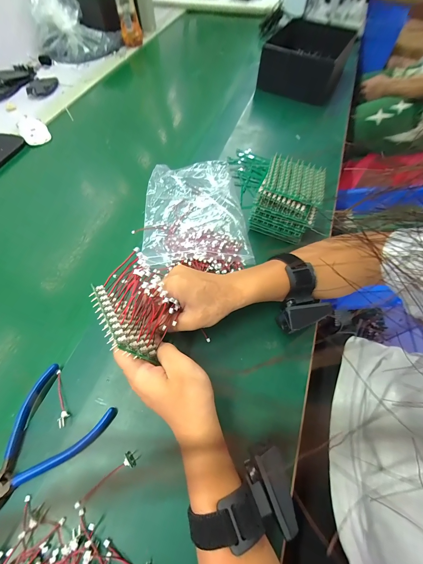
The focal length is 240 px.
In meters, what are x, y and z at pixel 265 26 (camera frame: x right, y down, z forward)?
(0.206, -0.971, 0.948)

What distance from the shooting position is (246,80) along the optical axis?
2.577 feet

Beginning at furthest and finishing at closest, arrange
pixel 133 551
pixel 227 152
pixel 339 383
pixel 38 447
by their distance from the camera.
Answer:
pixel 227 152 → pixel 339 383 → pixel 38 447 → pixel 133 551

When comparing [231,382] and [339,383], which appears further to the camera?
[339,383]

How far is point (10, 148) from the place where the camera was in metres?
0.546

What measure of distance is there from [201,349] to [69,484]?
7.59 inches

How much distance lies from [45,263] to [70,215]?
14.7cm

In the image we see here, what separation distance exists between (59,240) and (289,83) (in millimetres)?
817

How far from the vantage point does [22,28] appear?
855 millimetres

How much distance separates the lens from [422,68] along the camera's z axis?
101.6cm

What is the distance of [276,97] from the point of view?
2.294ft

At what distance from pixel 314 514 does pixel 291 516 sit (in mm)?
228

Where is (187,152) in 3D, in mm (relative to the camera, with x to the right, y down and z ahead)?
(-133, -705, 1334)

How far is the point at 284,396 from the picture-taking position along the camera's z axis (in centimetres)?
27.9

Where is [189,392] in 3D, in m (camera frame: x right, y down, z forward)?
(-0.020, 0.103, 0.213)

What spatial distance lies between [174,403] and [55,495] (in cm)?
16.4

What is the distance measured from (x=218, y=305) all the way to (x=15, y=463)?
27.0 cm

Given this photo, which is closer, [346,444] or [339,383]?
[346,444]

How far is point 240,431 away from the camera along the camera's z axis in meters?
0.254

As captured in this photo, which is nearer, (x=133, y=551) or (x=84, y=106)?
(x=133, y=551)

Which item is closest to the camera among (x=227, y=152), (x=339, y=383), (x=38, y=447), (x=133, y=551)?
(x=133, y=551)

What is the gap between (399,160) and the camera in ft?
3.669

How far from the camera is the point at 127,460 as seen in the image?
0.241 metres
